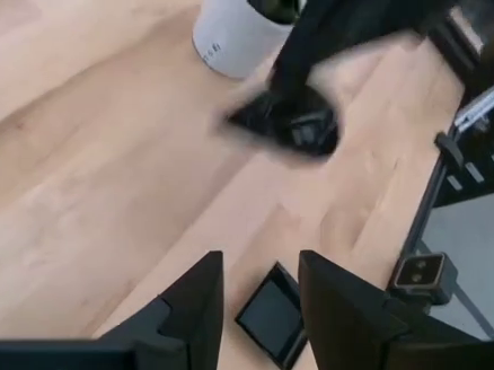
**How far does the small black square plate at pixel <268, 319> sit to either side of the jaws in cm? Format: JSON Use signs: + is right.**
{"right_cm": 2.0}

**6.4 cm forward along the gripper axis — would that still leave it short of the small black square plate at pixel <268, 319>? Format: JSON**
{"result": true}

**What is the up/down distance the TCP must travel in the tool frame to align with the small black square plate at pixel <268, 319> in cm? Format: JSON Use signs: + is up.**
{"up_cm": -12.6}

